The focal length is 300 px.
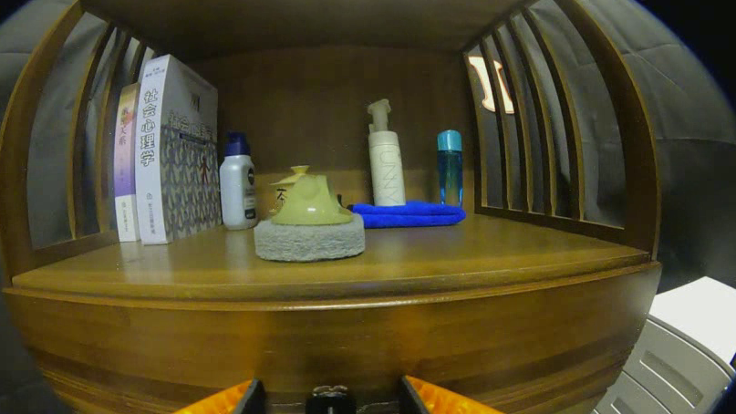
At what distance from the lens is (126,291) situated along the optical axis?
0.113 meters

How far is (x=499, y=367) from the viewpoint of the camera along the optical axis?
0.435ft

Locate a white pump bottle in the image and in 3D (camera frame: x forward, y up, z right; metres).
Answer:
(385, 157), at (0.395, 0.077, 0.024)

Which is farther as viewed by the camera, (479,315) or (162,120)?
(162,120)

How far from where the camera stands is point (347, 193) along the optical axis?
1.545 feet

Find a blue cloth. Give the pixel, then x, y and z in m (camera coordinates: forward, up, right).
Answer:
(409, 214), at (0.321, -0.009, 0.045)

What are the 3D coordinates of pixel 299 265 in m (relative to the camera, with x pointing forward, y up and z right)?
(0.160, -0.037, -0.038)

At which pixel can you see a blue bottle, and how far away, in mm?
(450, 166), 393 mm

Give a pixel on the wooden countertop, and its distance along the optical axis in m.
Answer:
(465, 261), 0.161 m

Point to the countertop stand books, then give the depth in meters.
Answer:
(166,155), 0.253 meters

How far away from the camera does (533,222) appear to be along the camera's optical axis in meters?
0.336

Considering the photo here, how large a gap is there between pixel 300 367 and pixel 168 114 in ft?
0.999

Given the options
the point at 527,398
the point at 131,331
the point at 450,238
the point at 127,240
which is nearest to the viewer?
the point at 131,331

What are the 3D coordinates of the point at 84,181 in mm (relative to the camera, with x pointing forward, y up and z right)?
(213, 52, -298)

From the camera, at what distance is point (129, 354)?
0.105m

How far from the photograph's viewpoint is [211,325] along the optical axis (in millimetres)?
113

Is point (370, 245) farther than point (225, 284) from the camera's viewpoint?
Yes

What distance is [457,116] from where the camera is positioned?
0.492 m

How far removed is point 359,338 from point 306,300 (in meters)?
0.032

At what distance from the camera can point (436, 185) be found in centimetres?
49.1

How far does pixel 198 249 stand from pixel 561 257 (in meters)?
0.269

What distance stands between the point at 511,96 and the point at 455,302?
36.7 centimetres
